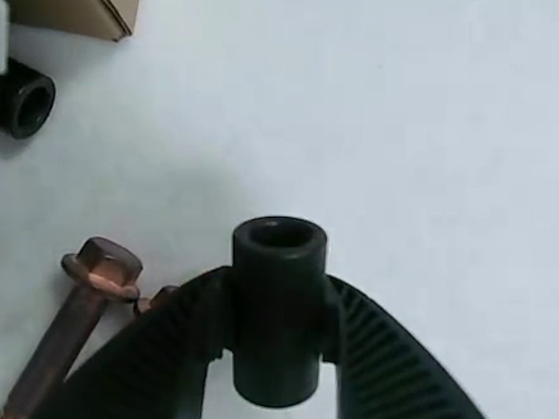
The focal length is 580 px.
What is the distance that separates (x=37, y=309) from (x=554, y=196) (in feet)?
0.490

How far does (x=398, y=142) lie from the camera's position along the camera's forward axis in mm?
165

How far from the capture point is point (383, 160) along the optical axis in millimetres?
165

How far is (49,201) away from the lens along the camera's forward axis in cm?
16.6

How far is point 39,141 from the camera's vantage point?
0.167 m

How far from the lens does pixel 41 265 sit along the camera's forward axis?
0.542 ft

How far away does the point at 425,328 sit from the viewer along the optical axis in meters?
0.163

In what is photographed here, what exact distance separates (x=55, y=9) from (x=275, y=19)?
0.193 ft

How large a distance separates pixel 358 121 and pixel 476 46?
40 mm

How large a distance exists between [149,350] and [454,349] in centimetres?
9.2

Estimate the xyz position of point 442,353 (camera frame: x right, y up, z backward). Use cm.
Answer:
(4.6, -4.0, -16.2)

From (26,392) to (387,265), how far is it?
0.101 meters

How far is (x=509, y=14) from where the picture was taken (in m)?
0.166

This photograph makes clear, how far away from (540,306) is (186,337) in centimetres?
10.4

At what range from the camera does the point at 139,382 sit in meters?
0.098

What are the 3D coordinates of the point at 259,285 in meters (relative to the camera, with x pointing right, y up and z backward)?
(-0.004, -0.016, -0.122)

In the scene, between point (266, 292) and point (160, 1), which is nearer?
point (266, 292)

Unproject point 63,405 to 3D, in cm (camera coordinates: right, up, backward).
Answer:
(-3.4, -3.1, -9.1)

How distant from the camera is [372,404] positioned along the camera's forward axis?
93 mm
